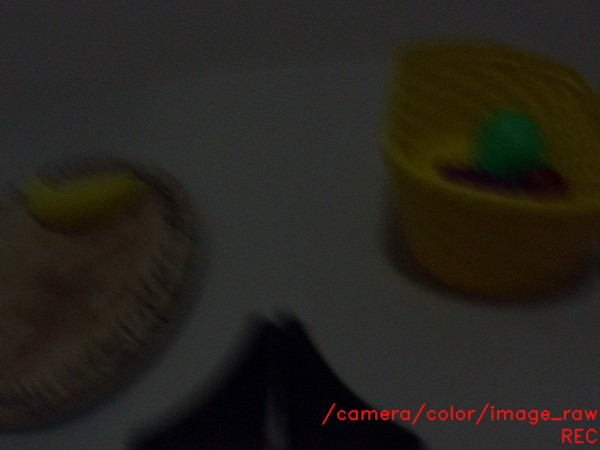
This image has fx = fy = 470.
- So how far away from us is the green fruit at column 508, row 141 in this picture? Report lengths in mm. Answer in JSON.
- {"answer_mm": 351}
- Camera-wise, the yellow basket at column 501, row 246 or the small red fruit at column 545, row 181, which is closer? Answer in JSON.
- {"answer": "yellow basket"}
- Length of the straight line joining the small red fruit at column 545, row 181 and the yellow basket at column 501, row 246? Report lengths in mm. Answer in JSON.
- {"answer_mm": 107}
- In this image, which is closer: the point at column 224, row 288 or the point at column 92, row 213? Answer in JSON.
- {"answer": "point at column 224, row 288"}
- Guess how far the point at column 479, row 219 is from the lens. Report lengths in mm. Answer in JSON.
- {"answer_mm": 249}
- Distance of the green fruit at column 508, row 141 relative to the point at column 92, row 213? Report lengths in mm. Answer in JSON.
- {"answer_mm": 368}
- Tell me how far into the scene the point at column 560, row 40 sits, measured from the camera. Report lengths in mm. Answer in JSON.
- {"answer_mm": 562}
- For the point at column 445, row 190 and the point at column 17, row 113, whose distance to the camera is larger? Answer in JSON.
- {"answer": "point at column 17, row 113"}
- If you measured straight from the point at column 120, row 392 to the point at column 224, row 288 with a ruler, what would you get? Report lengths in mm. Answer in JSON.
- {"answer_mm": 109}
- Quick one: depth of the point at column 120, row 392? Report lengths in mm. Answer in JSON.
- {"answer_mm": 281}
